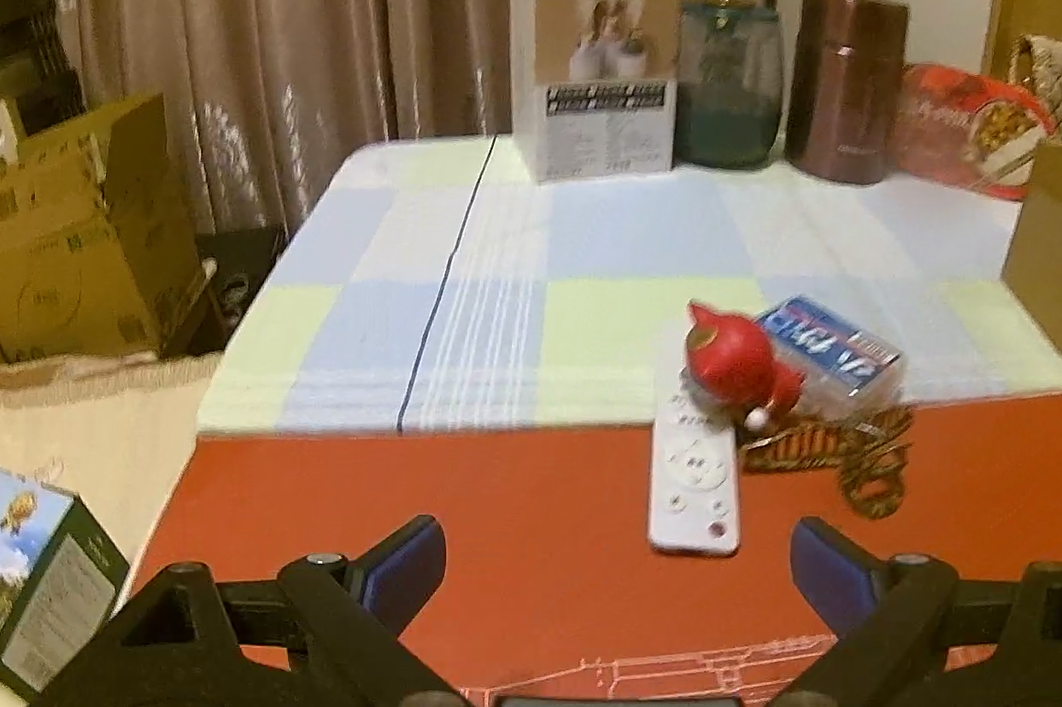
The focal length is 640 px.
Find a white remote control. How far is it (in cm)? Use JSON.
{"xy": [695, 512], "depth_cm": 27.2}
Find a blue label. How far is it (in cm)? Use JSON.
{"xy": [842, 350], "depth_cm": 33.2}
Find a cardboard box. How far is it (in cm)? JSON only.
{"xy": [595, 38], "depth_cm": 49.0}
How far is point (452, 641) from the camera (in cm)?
23.0
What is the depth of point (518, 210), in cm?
52.2
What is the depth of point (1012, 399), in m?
0.35
